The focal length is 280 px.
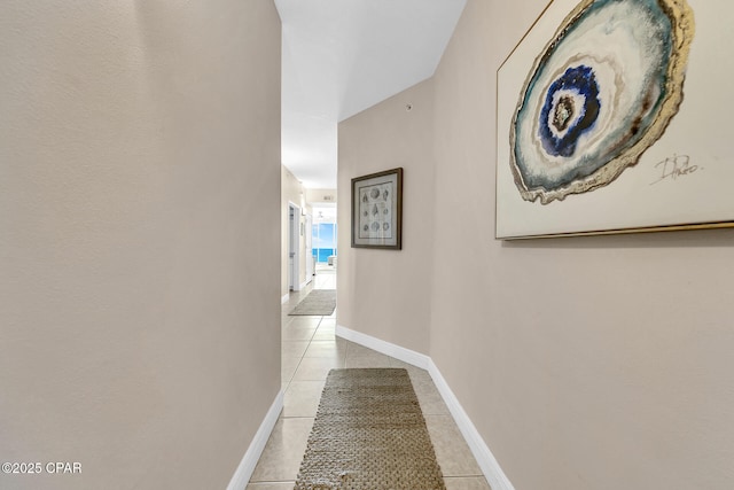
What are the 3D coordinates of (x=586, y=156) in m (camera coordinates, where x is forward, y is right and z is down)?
(0.78, 0.62, -0.25)

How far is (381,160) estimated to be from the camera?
110 inches

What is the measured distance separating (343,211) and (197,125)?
2.39 metres

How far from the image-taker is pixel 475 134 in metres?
1.54

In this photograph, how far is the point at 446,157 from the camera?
201 centimetres

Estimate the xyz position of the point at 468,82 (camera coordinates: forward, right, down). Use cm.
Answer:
(165, 60, -97)

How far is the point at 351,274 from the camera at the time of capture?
3166mm

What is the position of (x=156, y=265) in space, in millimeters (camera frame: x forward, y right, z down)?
(712, -542, 53)

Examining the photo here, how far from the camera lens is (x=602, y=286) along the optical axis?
0.74 m

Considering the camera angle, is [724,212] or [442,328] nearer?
[724,212]

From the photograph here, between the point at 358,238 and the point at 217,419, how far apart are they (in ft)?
7.28

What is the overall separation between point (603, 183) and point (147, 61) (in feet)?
3.89

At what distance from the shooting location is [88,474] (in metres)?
0.53

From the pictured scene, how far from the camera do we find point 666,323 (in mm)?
587

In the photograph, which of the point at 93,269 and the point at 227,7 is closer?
the point at 93,269

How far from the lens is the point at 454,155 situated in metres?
1.86

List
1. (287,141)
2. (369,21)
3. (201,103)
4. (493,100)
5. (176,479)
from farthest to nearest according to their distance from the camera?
1. (287,141)
2. (369,21)
3. (493,100)
4. (201,103)
5. (176,479)

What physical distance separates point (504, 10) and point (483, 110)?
0.40 metres

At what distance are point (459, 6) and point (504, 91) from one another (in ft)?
2.87

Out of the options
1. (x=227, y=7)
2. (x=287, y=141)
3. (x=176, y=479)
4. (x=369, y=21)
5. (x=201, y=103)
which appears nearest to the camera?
(x=176, y=479)

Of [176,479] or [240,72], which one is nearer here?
[176,479]

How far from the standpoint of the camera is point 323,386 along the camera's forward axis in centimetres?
214

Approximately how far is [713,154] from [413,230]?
6.66 ft
